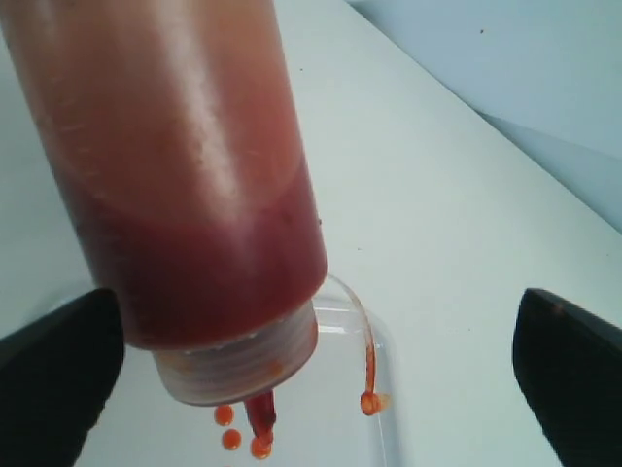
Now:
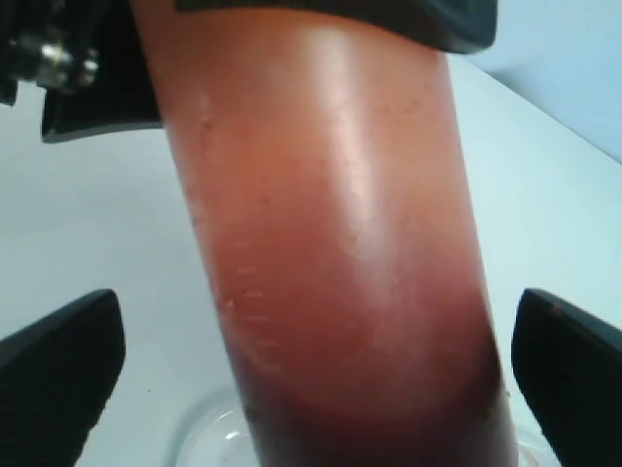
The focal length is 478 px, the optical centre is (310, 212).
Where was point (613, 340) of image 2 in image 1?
on the gripper
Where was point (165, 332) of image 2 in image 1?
[18, 236]
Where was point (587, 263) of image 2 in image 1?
[419, 177]
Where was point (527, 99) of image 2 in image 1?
[385, 36]
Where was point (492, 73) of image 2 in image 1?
[357, 8]
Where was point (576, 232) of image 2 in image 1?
[414, 152]
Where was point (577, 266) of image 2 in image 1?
[411, 179]
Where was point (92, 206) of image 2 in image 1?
out of view
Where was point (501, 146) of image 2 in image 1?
[358, 76]
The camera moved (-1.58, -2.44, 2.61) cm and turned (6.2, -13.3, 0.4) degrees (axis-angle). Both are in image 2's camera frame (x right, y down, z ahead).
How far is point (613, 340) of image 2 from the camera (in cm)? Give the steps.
Same point in image 1: it moves with the camera, so can't triangulate
Estimated depth ≈ 9.0 cm
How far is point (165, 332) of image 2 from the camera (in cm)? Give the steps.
Same point in image 1: (18, 236)
Lens distortion: small
Without the rotation = (18, 236) rotated by (-6.2, 13.3, -0.4) degrees = (152, 285)
Parallax in y = 285 - 332 = -47 px
Pixels from centre = 285 - 212 = 73 px
Depth = (focal length · move down - pixels from centre · move ahead) / parallax = (478 · (-2.44) - 73 · 2.61) / (-47) = (-1166.32 - 190.53) / (-47) = -1356.85 / (-47) = 28.9 cm
